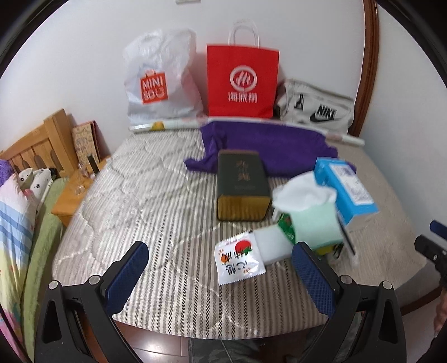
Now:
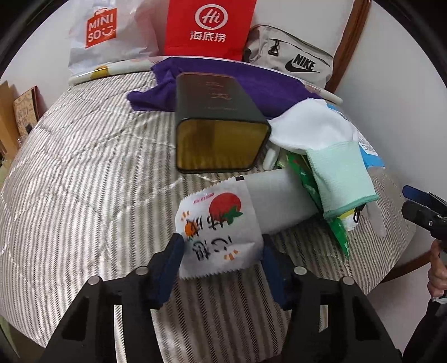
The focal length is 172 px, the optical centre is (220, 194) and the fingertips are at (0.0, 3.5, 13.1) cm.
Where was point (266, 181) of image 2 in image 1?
[266, 231]
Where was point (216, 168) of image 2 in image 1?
[241, 219]
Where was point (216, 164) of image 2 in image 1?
[241, 217]
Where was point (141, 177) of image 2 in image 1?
[196, 221]
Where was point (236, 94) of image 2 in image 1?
[255, 173]
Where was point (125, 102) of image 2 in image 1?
[182, 162]
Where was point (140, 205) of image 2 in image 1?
[194, 238]
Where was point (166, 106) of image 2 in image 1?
[212, 171]
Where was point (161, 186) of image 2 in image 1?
[207, 228]
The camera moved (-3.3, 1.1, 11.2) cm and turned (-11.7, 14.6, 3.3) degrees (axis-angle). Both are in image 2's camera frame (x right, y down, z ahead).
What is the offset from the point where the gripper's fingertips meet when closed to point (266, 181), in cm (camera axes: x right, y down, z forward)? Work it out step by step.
Match in image 1: (266, 231)
Lens distortion: small
Without the rotation = (266, 231) rotated by (11.7, -14.6, -3.3) degrees = (221, 193)
Disparity in x = 221 - 266 = -45 px
Pixels from centre = 221 - 220 = 1 px
Depth = (focal length × move right - pixels from centre × move ahead) / disparity = (172 × (-3.3) - 1 × 11.2) / (-45) = (-567.6 - 11.2) / (-45) = -578.8 / (-45) = 12.9 cm
Right of the camera = (x - centre x) × depth / focal length = (266 - 220) × 12.9 / 172 = 3.4 cm
Down from the camera = (y - centre y) × depth / focal length = (181 - 194) × 12.9 / 172 = -1.0 cm
Offset = (right, down, depth) - fingertips = (3.4, -1.0, 12.9) - (0.0, 3.5, 13.1) = (3.4, -4.5, -0.2) cm
Would closing now pinch that exact spot? no
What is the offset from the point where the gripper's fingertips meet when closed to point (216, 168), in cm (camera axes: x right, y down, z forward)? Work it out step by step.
Match in image 1: (241, 219)
Lens distortion: small
Without the rotation = (241, 219) rotated by (11.7, -14.6, -3.3) degrees = (197, 184)
Disparity in x = 197 - 216 = -19 px
Pixels from centre = 197 - 220 = -23 px
Depth = (focal length × move right - pixels from centre × move ahead) / disparity = (172 × (-3.3) - (-23) × 11.2) / (-19) = (-567.6 - (-257.6)) / (-19) = -310 / (-19) = 16.3 cm
Right of the camera = (x - centre x) × depth / focal length = (216 - 220) × 16.3 / 172 = -0.4 cm
Down from the camera = (y - centre y) × depth / focal length = (168 - 194) × 16.3 / 172 = -2.5 cm
Offset = (right, down, depth) - fingertips = (-0.4, -2.5, 16.3) - (0.0, 3.5, 13.1) = (-0.4, -6.0, 3.2) cm
Would closing now pinch that exact spot? no
